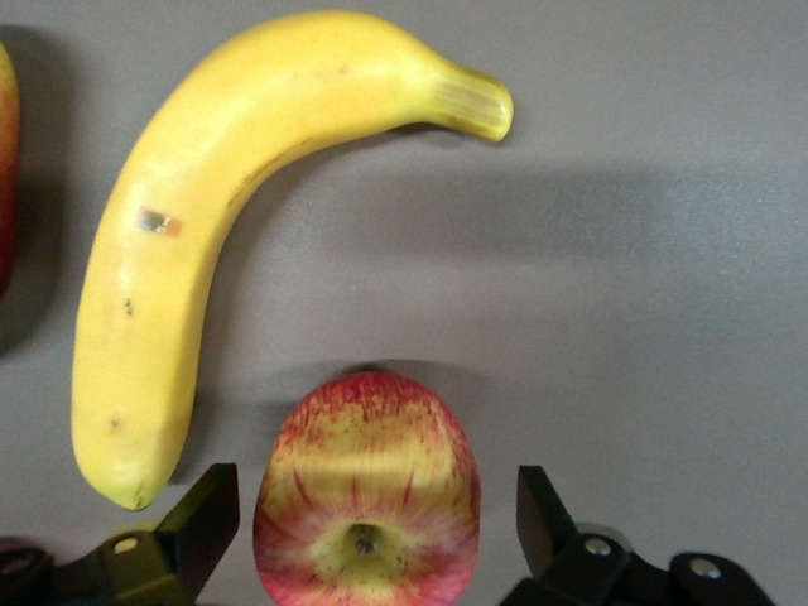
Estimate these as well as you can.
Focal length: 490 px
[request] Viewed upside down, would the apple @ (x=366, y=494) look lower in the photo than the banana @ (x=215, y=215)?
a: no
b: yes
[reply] a
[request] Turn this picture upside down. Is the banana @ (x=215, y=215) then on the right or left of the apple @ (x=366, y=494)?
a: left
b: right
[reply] b
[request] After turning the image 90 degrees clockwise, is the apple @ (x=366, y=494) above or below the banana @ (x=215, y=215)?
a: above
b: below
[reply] b
